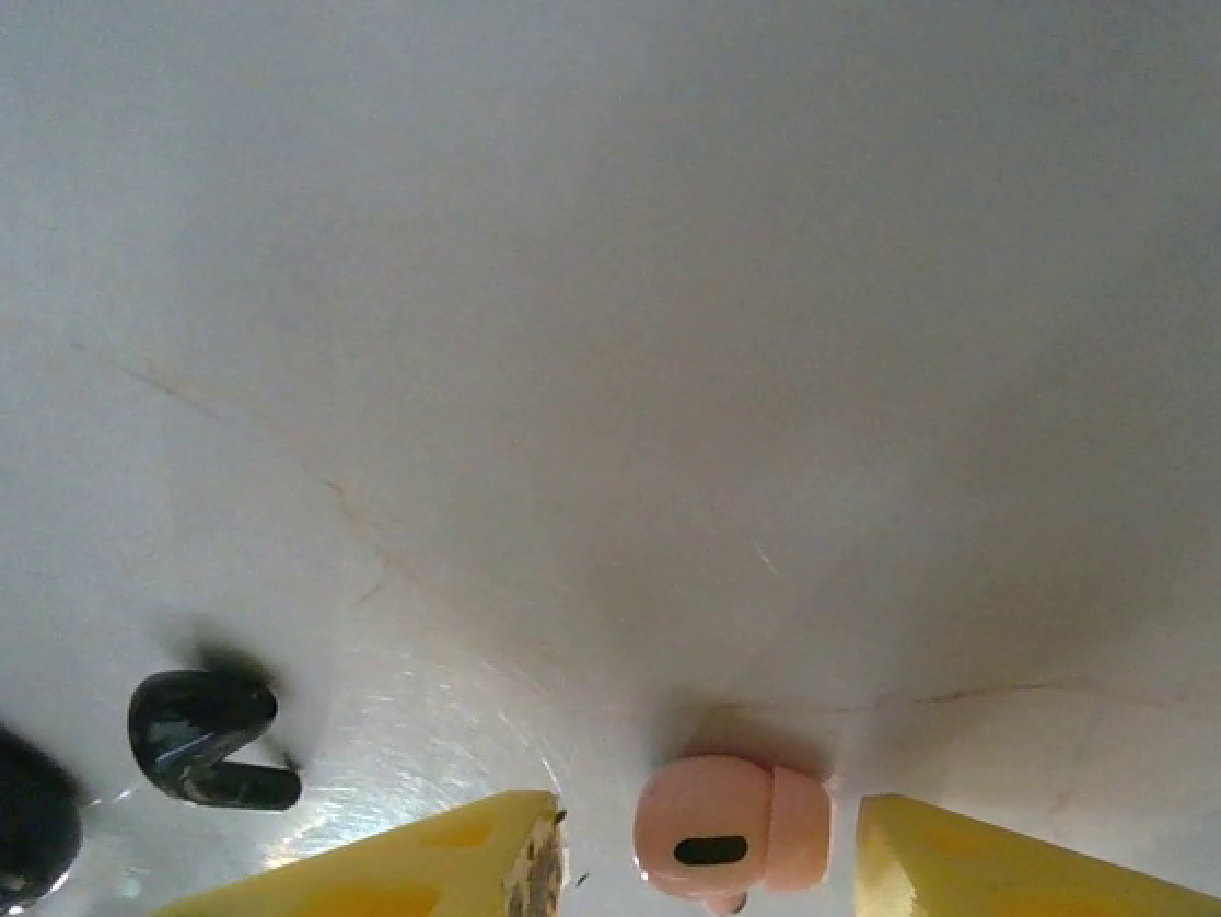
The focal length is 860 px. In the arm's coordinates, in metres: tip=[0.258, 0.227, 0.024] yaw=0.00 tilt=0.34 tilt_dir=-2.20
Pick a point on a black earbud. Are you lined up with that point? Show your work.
Black earbud: pixel (202, 732)
Going straight down, the gripper lands at: (708, 833)
Offset right in the picture ≈ -0.063 m
Offset up in the picture ≈ -0.001 m
Picture right, in the arm's axes = (cos(yaw), sin(yaw)) = (cos(0.00), sin(0.00)) = (1.000, 0.000)
Picture up, in the arm's axes = (-sin(yaw), cos(yaw)) = (0.000, 1.000)
Move = offset right * picture right + offset up * picture up = -0.063 * (1.000, 0.000) + (-0.001) * (0.000, 1.000) = (-0.063, -0.001) m
Target = tip + move = (0.258, 0.227) + (-0.063, -0.001) = (0.195, 0.226) m
Length of the move = sqrt((-0.063)^2 + (-0.001)^2) = 0.063 m
Lined up (within 0.02 m)? 0.063 >= 0.02, so no
